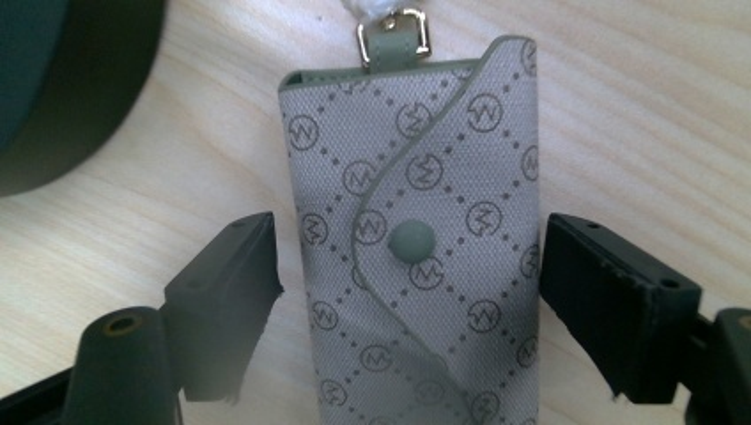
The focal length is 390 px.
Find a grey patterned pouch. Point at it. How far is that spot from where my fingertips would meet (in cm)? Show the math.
Where the fingertips would meet: at (405, 234), depth ~ 11.2 cm
Grey patterned pouch: at (413, 139), depth ~ 8.6 cm
Ahead = object depth - fingertip depth = 8.6 - 11.2 = -2.6 cm
Right of the fingertips ~ 0.0 cm
Down from the fingertips ~ -2.3 cm
Total distance = sqrt(ahead**2 + right**2 + down**2) = sqrt((-2.6)**2 + 0.0**2 + (-2.3)**2) = 3.5 cm
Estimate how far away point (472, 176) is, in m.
0.088
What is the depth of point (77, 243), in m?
0.125
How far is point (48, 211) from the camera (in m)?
0.123
